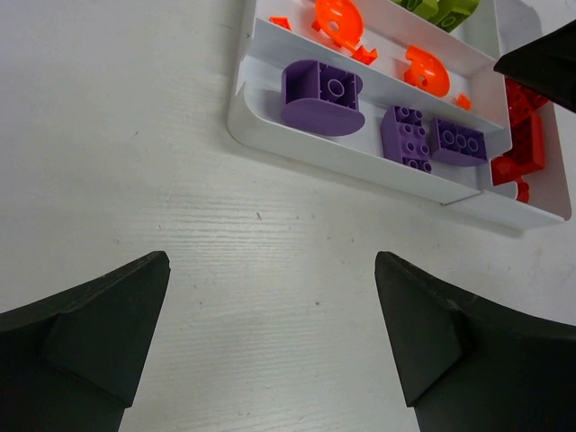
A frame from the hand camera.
Operator: The surface at (x=228, y=270) vs the surface at (x=442, y=363): is the first one nearer the camera? True or false?
Robot: False.
Operator: Estimate how far from the lens the surface at (x=525, y=301) is. (in meters) Just the number.
Robot: 0.352
Operator: Need depth of the surface at (x=283, y=67) from the camera. (in meters) Just the number.
Robot: 0.275
